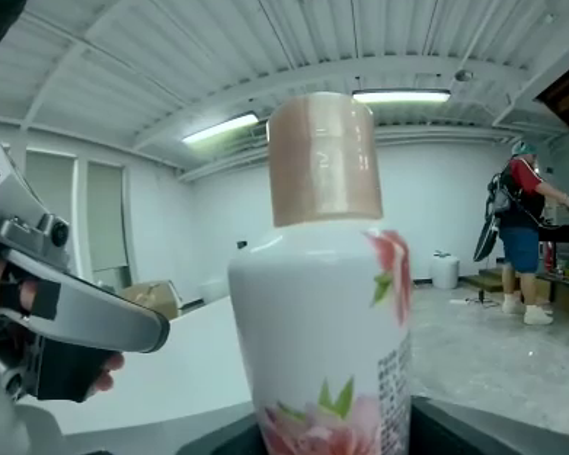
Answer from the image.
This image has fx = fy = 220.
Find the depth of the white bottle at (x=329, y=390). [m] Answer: About 0.033 meters
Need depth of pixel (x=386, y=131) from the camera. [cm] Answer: About 312.8 centimeters
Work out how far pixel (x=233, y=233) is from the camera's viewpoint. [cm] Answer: About 433.6 centimeters
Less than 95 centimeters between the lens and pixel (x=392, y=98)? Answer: No
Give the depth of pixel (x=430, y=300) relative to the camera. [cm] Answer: About 216.8 centimeters
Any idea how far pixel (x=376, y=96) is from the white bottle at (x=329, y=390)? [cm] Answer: About 300.5 centimeters
